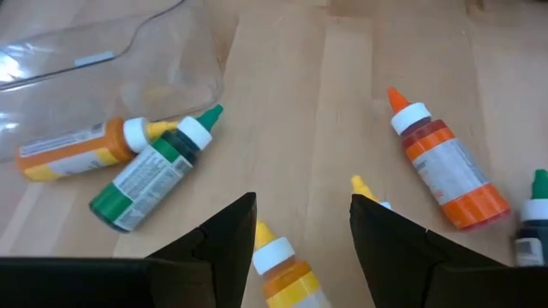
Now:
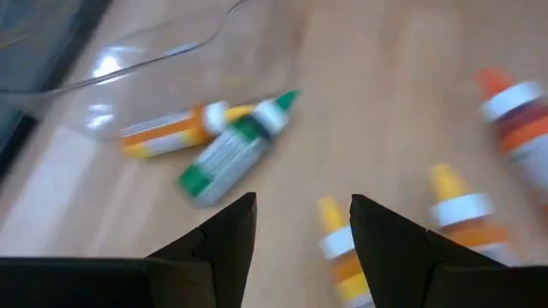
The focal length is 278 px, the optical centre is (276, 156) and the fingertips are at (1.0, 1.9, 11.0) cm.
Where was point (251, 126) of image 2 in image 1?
[172, 144]
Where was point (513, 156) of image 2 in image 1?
[415, 166]
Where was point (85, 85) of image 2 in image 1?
out of view
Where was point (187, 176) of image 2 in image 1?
[103, 198]
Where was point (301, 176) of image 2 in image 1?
[229, 193]
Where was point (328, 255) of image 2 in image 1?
[261, 270]
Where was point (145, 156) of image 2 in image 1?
[50, 179]
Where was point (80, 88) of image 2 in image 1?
out of view
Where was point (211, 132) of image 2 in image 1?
[130, 150]
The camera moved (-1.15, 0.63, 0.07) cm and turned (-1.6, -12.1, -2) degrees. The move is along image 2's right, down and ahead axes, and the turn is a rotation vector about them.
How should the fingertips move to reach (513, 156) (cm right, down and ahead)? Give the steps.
In image 1: (415, 166)
Lens distortion: small, but there's too little parallax to triangulate reliably
Depth ≈ 18.4 cm
Right of the camera ≈ 15.9 cm
Down from the camera ≈ 0.0 cm
From the fingertips = (right, down, depth) − fingertips = (15.9, 0.0, 18.4) − (1.0, 1.9, 11.0) = (14.9, -1.9, 7.4) cm
Would closing now pinch that exact spot? no
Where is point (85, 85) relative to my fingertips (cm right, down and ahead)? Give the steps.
In image 1: out of view, so can't triangulate
Depth ≈ 20.0 cm
Right of the camera ≈ -13.9 cm
Down from the camera ≈ -5.2 cm
From the fingertips = (right, down, depth) − fingertips = (-13.9, -5.2, 20.0) − (1.0, 1.9, 11.0) = (-14.9, -7.1, 9.0) cm
Would closing now pinch that exact spot? no
